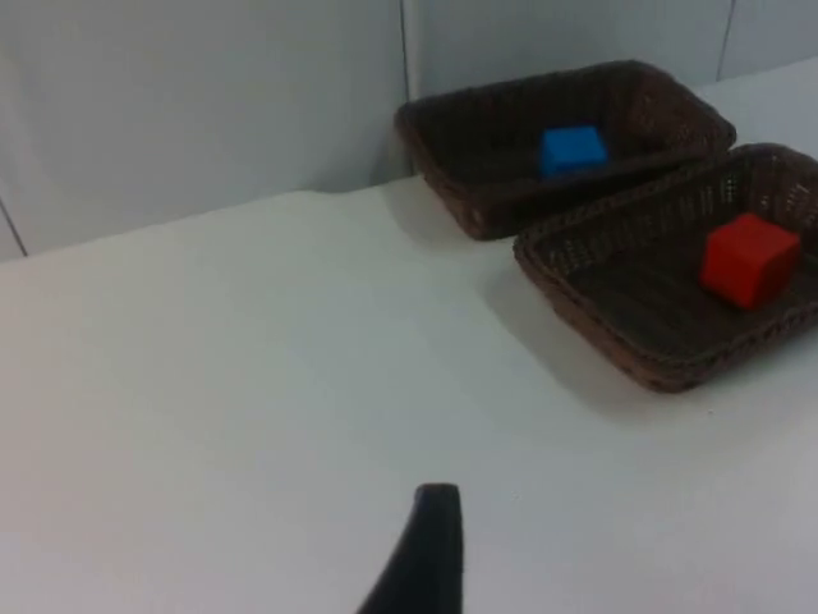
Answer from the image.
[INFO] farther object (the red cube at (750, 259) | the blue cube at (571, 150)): blue cube
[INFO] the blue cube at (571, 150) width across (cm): 5.6
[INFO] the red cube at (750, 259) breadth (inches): 2.8
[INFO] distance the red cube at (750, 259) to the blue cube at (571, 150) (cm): 19.7
